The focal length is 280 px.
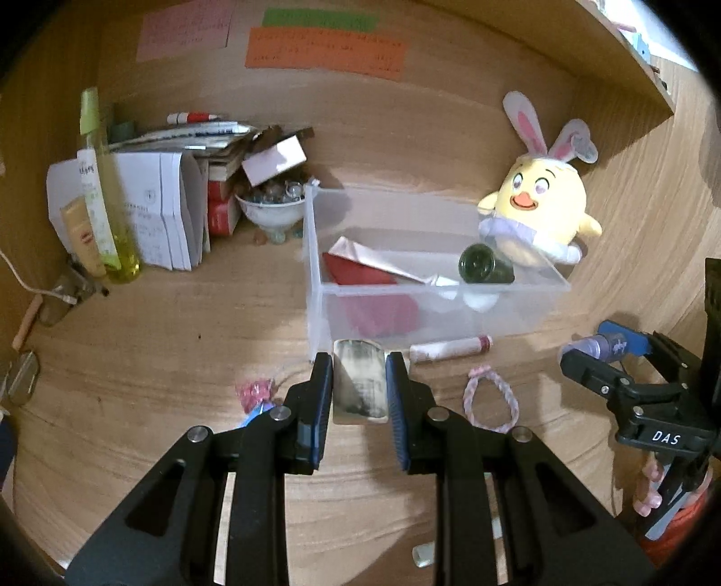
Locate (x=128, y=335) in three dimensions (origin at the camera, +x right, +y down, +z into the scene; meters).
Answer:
(-0.216, 0.041, 0.189)

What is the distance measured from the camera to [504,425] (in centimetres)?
18.7

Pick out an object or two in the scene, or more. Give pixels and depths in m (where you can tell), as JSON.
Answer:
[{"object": "wooden counter", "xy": [180, 352], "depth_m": 0.193}, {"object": "desk", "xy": [135, 361], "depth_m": 0.174}, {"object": "purple spray bottle", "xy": [590, 347], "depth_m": 0.139}, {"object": "flat silvery packet", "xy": [361, 388], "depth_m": 0.115}, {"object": "dark green bottle", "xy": [485, 266], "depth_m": 0.254}, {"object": "clear bin", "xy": [433, 311]}]

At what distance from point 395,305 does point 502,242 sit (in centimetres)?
23.3

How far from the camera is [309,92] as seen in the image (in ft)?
0.960

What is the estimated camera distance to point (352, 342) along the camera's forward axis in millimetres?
129

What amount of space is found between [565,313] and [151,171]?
525 millimetres

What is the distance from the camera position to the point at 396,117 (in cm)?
33.4

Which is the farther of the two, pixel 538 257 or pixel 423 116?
pixel 423 116

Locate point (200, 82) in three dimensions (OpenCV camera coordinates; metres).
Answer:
(-0.214, -0.281, 0.245)

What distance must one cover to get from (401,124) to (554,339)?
353mm

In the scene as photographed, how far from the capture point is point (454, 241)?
0.361 metres

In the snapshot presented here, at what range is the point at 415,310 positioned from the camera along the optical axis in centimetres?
19.8

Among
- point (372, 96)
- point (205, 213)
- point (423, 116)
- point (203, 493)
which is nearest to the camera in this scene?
point (203, 493)

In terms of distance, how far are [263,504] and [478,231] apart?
38.7 cm

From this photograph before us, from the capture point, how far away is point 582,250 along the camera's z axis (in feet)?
1.128

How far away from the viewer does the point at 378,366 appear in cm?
12.3

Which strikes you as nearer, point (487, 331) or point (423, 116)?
point (487, 331)
